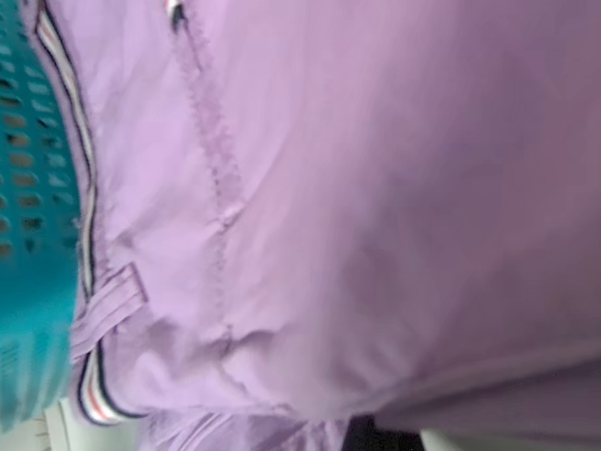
- sensor-to-spot at (178, 336) distance (m): 0.131
- sensor-to-spot at (260, 289) distance (m): 0.108
- sensor-to-spot at (165, 12) distance (m): 0.133
- sensor-to-spot at (94, 115) distance (m): 0.182
- sensor-to-spot at (471, 436) distance (m): 0.087
- sensor-to-spot at (155, 315) distance (m): 0.141
- spatial distance the spot at (260, 289) to the spot at (94, 115) (m): 0.114
